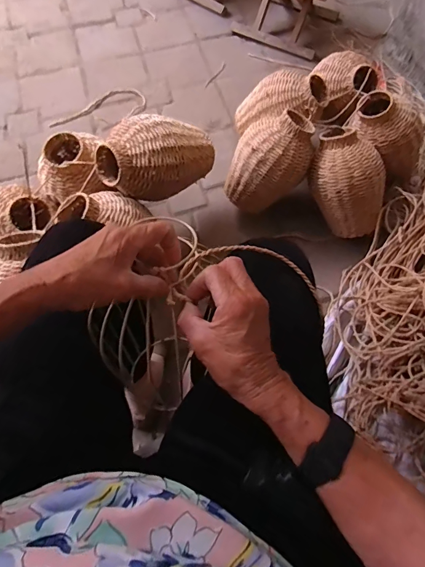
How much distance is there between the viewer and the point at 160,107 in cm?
120.5

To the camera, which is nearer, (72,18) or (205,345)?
(205,345)

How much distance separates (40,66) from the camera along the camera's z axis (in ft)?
4.178

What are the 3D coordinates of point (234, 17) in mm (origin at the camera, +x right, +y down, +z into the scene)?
(83, -1003, 1338)

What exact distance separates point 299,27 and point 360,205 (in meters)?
0.806

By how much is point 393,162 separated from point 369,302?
1.380 feet

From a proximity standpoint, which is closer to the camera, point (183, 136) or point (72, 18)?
point (183, 136)

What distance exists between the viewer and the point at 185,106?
119.8 centimetres

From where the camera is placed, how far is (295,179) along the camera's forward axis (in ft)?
2.897

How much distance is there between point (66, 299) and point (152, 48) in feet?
4.270

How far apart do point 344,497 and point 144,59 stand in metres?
1.401

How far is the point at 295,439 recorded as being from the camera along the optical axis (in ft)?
1.094

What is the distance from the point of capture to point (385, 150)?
86.7 cm

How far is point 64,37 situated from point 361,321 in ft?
4.507

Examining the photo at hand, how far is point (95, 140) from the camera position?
85.4cm

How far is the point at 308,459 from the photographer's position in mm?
332

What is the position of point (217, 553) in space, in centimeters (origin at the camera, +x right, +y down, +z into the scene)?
(0.6, 18.5, 29.3)

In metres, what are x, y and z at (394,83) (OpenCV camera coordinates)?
(0.624, -0.684, 1.190)

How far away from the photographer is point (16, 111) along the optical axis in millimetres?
1221

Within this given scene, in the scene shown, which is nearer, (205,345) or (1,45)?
(205,345)

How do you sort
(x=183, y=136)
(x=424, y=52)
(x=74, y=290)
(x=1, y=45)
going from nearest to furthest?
(x=74, y=290), (x=183, y=136), (x=424, y=52), (x=1, y=45)

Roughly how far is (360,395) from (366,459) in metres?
0.571

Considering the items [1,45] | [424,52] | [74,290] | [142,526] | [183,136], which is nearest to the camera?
[142,526]
